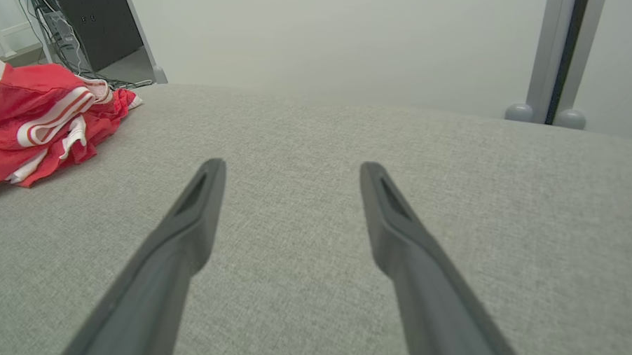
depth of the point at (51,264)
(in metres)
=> 0.238
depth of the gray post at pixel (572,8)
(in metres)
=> 0.477
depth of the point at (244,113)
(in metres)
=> 0.409
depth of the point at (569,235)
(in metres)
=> 0.206
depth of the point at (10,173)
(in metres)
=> 0.319
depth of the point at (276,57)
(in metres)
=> 0.775
